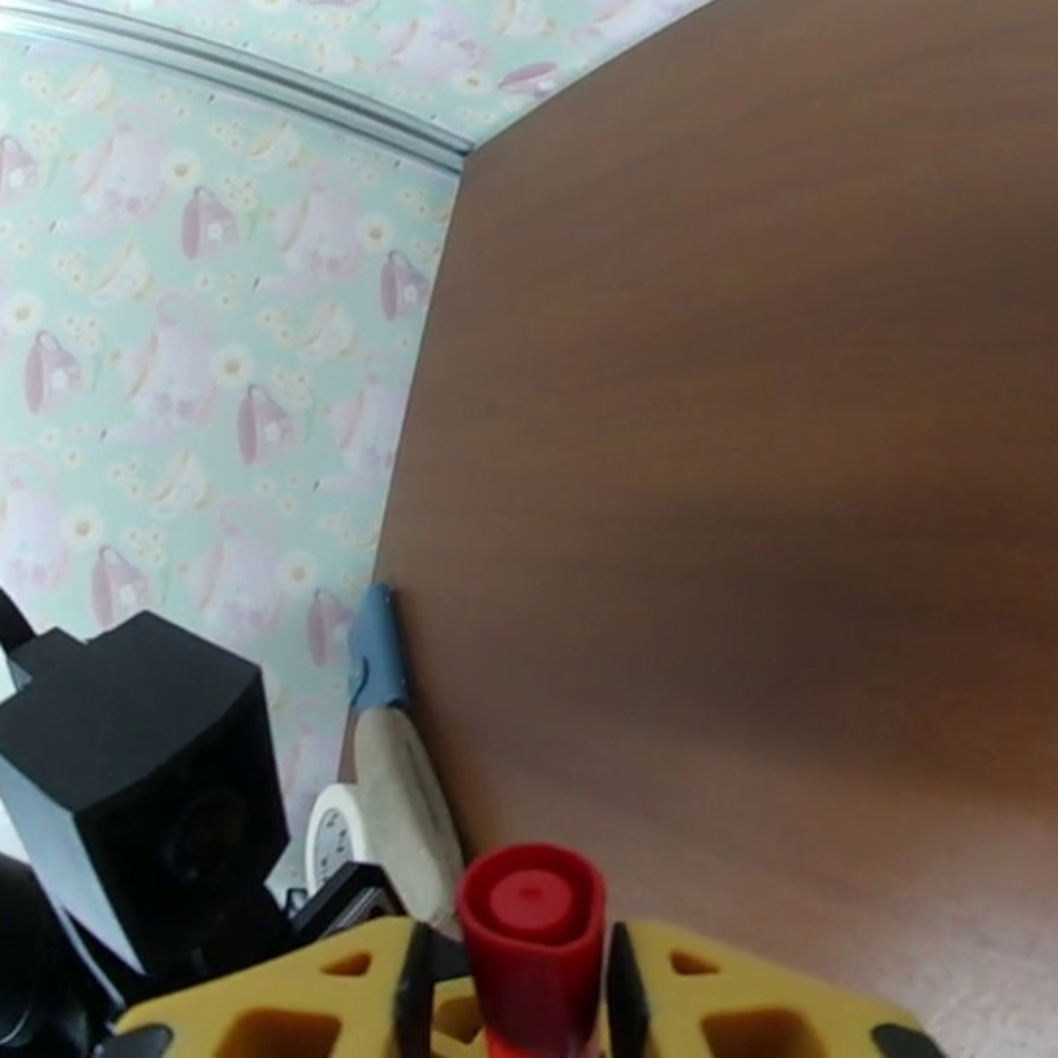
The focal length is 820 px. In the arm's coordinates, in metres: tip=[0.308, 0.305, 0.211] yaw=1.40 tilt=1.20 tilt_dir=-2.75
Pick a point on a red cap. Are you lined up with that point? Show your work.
Red cap: pixel (529, 900)
Spot straight below the gripper: (560, 932)
Error right in the image ~ 0.006 m (measured in the arm's xy plane; from this camera angle, the point appears left of the landing spot)
Error up in the image ~ 0.004 m
Image right, in the arm's axes = (cos(yaw), sin(yaw)) = (cos(1.40), sin(1.40)) = (0.170, 0.985)
Image up, in the arm's axes = (-sin(yaw), cos(yaw)) = (-0.985, 0.170)
Move = error right * image right + error up * image up = 0.006 * (0.170, 0.985) + 0.004 * (-0.985, 0.170) = (-0.003, 0.007) m
New position = tip + move = (0.308, 0.305) + (-0.003, 0.007) = (0.305, 0.312) m
Length of the move = sqrt((-0.003)**2 + 0.007**2) = 0.008 m
Lined up (within 0.02 m)? 0.008 < 0.02, so yes
